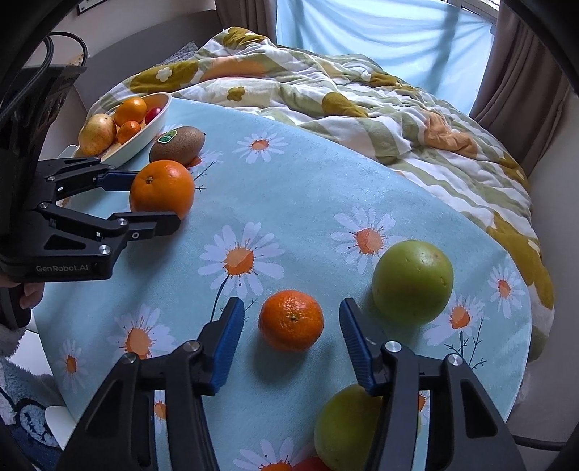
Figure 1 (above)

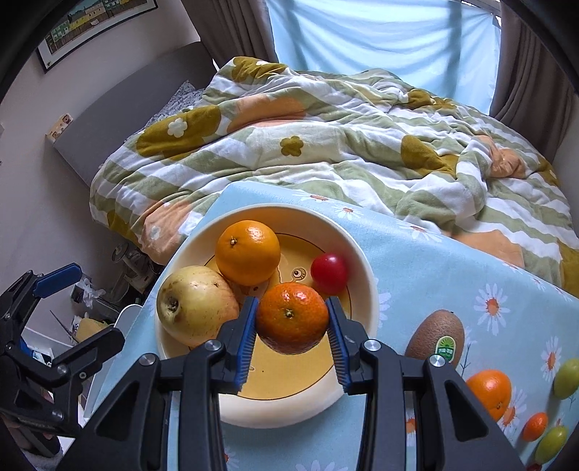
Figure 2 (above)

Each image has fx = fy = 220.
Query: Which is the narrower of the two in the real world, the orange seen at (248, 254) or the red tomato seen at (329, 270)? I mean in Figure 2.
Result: the red tomato
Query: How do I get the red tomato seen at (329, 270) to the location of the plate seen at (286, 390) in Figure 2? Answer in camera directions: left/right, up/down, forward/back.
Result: left: 0.034 metres, down: 0.097 metres and back: 0.022 metres
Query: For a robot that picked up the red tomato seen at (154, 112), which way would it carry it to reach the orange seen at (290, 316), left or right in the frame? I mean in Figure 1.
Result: right
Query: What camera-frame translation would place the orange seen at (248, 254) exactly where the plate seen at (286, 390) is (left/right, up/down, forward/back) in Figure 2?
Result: right: 0.030 metres, down: 0.111 metres and back: 0.020 metres
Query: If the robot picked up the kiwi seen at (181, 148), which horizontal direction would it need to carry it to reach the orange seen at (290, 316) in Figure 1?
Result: right
